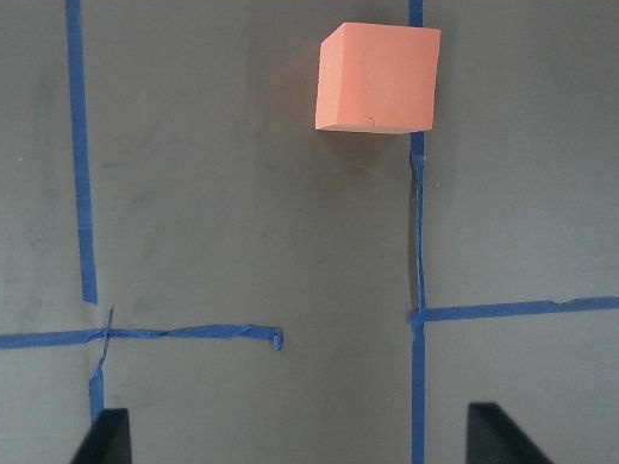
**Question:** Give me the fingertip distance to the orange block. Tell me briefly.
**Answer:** roughly 22.6cm

